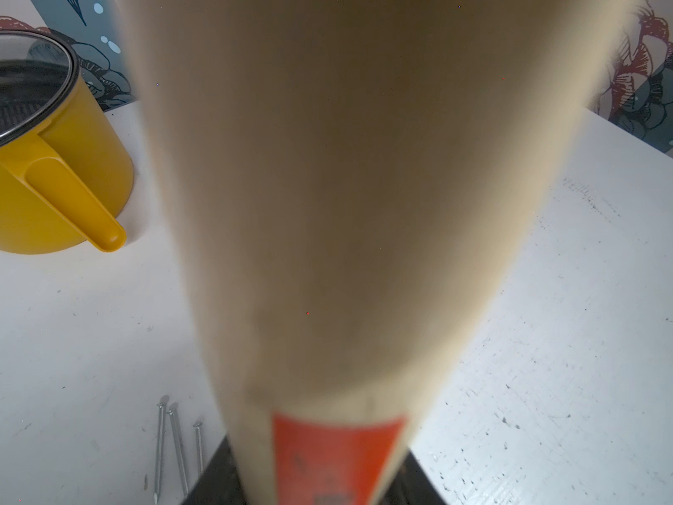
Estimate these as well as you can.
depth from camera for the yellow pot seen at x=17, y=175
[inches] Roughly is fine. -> 7 inches
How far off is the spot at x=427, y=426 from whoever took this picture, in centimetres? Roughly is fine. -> 24 centimetres
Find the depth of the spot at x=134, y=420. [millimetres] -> 210 millimetres
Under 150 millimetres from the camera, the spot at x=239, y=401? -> yes
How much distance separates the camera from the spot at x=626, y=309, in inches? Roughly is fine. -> 12 inches
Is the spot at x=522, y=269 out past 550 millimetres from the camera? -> no
